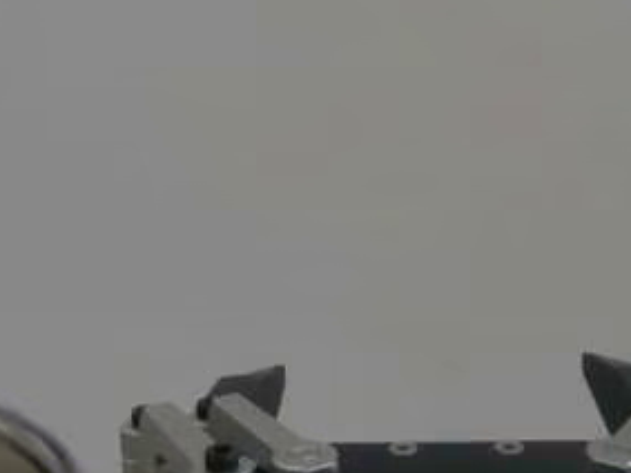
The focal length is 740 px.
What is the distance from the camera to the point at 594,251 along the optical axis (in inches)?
21.37

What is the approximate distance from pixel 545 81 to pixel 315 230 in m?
0.223

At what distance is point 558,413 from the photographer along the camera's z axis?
0.538 meters

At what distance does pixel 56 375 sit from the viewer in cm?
66.5

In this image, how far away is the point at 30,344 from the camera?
0.669 meters

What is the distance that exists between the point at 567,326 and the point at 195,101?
0.352 metres

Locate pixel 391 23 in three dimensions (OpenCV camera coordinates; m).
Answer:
(0.063, -0.176, 0.597)

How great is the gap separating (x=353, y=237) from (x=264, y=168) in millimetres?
95

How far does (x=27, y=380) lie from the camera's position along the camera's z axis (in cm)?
67.0

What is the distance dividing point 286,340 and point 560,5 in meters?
0.349

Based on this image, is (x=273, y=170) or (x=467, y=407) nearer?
(x=467, y=407)

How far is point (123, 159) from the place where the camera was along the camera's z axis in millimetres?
639

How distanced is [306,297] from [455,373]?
13.6 centimetres

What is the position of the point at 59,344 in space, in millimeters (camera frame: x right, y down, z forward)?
(-217, 92, 664)

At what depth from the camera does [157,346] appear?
0.644 metres

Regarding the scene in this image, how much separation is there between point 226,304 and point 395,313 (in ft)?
0.474

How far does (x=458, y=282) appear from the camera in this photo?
0.572 m

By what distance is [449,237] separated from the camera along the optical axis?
22.77 inches

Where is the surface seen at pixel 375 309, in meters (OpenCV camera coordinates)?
(0.050, 0.058, 0.593)
